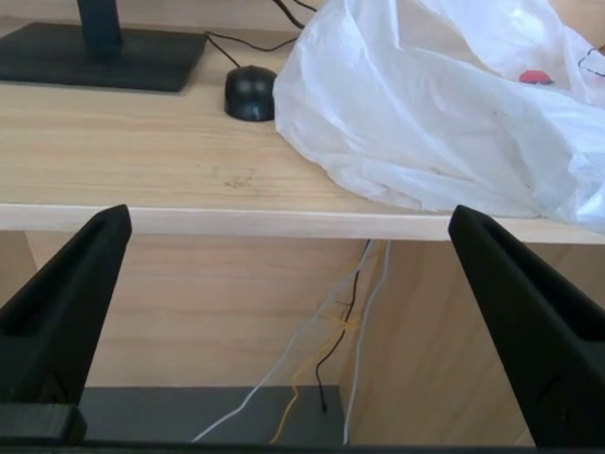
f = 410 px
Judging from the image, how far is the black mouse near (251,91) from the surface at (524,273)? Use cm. Approximately 29.8 centimetres
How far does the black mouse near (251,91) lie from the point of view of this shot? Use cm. Approximately 35.6 centimetres
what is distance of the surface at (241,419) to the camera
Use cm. Approximately 105.2 centimetres
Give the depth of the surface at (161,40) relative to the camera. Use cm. Approximately 48.2 centimetres
